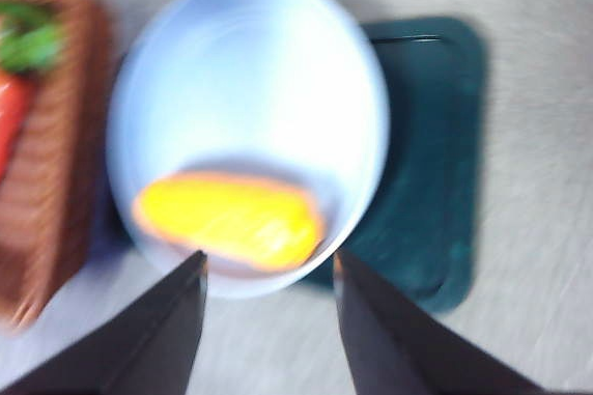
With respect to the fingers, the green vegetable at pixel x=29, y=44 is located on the left.
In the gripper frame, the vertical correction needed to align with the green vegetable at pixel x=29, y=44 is 1.7 cm up.
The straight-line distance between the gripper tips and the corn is 13.0 cm.
